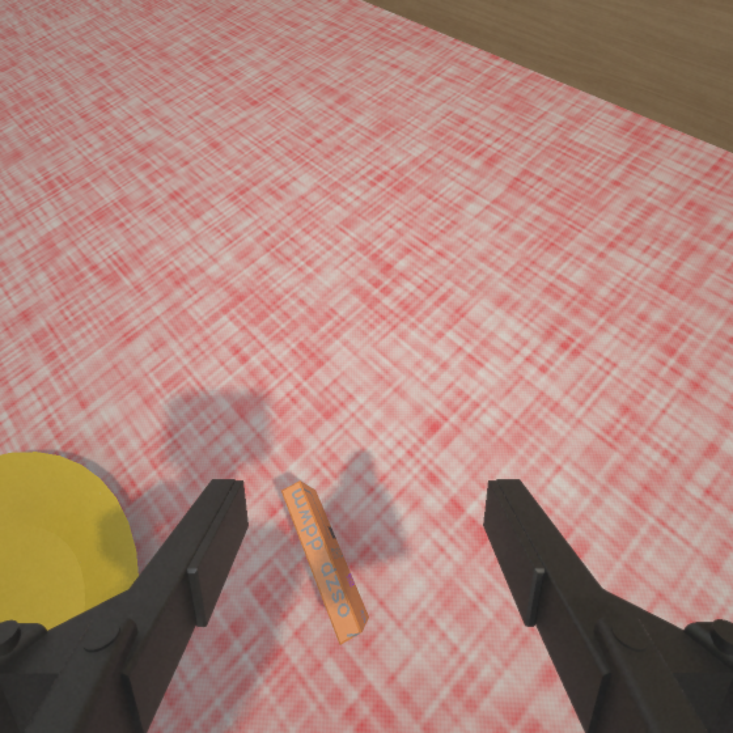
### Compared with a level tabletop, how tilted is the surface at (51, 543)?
0°

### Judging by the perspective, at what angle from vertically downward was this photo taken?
25°

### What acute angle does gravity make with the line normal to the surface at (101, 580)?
24°

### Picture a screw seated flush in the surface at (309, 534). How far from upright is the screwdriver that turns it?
0°

